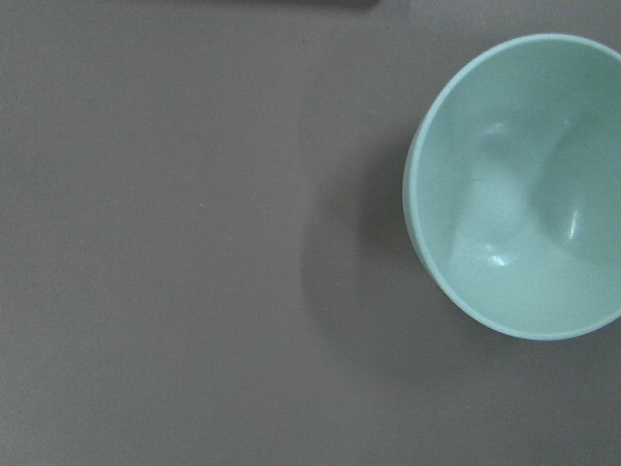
Looking at this photo, what's the depth of pixel (334, 302)? 245 mm
distance from camera to pixel (414, 98)? 245 mm
dist pixel (561, 81) to pixel (334, 302)? 158 mm
Of pixel (463, 373) and pixel (561, 81), which sits deeper in the scene? Pixel (463, 373)
Give me the direct distance from pixel (463, 373) to pixel (231, 225). 155 mm
